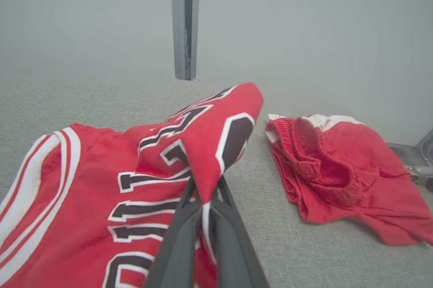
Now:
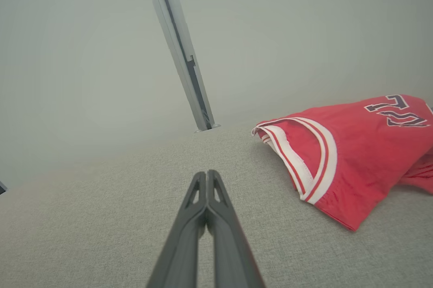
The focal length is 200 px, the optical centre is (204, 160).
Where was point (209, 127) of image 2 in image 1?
[187, 77]
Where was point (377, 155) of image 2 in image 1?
[352, 184]
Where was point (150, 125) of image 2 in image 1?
[119, 50]
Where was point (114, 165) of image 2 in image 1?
[47, 80]
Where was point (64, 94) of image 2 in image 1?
out of view
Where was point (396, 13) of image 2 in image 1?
[420, 38]
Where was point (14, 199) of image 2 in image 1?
out of view
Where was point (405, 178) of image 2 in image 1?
[366, 217]
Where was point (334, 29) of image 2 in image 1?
[357, 25]
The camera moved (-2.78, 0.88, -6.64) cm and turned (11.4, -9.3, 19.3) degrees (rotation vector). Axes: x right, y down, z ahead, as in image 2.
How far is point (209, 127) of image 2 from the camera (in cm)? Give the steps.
In image 1: (187, 77)
Lens distortion: small
Without the rotation = (187, 77) rotated by (-11.4, 9.3, -19.3) degrees = (201, 125)
Parallax in x = 201 - 209 = -8 px, too small to triangulate
Estimated depth ≈ 81.2 cm
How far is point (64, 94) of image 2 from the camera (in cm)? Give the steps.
In image 1: out of view, so can't triangulate
Estimated depth ≈ 71.5 cm
